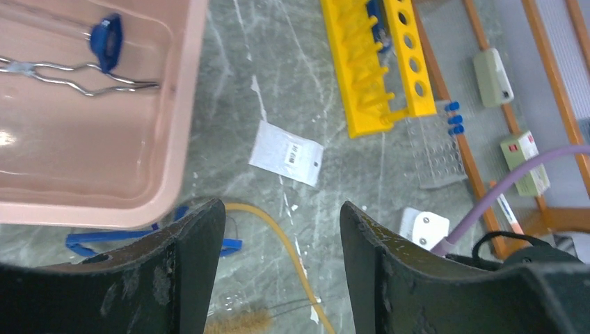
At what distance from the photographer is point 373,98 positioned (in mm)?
447

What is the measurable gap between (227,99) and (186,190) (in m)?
0.119

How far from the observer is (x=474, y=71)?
22.74 inches

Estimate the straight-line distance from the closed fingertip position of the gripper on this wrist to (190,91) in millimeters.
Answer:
109

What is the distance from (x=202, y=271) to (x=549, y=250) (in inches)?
10.03

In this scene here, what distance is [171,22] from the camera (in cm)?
28.6

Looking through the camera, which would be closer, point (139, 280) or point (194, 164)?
point (139, 280)

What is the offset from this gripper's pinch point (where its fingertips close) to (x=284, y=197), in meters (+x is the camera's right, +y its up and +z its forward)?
(-0.007, -0.018, 0.233)

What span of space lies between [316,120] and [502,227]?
0.410m

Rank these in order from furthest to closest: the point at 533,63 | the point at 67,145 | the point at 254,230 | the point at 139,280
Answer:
the point at 533,63, the point at 254,230, the point at 67,145, the point at 139,280

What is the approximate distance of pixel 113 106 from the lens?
0.306 meters

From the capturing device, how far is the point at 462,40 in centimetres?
57.1

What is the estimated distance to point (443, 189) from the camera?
51.2 centimetres

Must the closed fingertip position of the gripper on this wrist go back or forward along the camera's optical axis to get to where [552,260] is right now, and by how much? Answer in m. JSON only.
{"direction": "forward", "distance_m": 0.066}

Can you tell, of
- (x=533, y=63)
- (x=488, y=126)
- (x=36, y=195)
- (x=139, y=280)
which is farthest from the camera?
(x=533, y=63)

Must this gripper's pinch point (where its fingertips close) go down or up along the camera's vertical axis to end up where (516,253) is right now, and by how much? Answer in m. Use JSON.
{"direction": "down", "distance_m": 0.050}

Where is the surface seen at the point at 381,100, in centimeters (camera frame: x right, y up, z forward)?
(11.3, 8.9, 38.8)

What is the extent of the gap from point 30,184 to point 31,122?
0.192 ft

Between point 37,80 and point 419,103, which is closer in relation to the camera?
point 37,80

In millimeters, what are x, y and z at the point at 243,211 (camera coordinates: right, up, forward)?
(-61, -51, 357)

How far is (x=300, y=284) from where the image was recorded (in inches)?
14.90

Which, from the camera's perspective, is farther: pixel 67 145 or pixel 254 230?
pixel 254 230

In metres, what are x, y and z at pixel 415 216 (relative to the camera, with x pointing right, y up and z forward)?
(0.188, -0.074, 0.466)

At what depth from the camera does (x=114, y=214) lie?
0.574 feet

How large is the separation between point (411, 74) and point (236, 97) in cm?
22.2

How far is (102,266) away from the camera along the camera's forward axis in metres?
0.065

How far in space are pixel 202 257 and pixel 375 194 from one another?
37.0 cm
